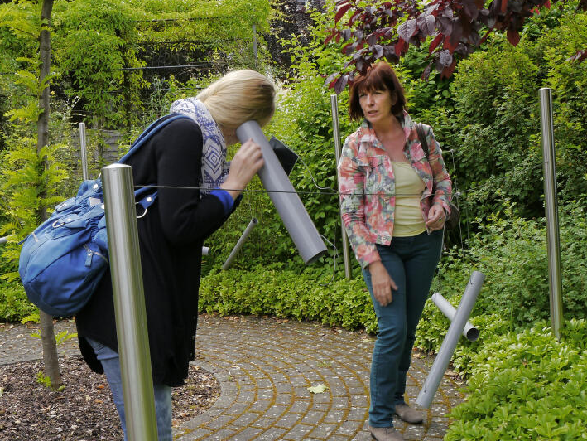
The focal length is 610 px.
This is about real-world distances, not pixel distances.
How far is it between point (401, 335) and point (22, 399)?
2.60m

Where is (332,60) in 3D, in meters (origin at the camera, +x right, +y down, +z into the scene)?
(0.47, -1.95, 7.51)

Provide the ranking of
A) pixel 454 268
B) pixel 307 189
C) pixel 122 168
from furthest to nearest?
pixel 307 189 > pixel 454 268 > pixel 122 168

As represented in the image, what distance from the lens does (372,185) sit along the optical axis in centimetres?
314

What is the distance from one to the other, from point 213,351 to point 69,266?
3612 mm

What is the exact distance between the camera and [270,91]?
1985 mm

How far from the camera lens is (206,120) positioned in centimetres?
192

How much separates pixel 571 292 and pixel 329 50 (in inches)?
178

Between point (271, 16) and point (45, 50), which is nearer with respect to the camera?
point (45, 50)

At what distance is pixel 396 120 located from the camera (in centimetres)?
320

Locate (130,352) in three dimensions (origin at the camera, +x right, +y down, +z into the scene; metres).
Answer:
(-0.38, 0.30, 1.38)

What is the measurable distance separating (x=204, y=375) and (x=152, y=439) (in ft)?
10.7

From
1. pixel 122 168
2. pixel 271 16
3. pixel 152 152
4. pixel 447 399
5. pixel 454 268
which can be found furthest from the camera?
pixel 271 16

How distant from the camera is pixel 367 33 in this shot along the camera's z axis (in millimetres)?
3627

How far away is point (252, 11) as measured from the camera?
12.2 m

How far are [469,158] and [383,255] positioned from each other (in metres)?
3.56

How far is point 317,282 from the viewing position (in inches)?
254

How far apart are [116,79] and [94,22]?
1.15 meters

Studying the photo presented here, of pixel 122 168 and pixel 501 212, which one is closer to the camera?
pixel 122 168

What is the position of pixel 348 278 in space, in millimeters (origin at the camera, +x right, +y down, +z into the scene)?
(571, 597, 6306)

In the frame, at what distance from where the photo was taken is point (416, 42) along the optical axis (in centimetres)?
291

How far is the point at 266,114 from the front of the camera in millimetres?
2020
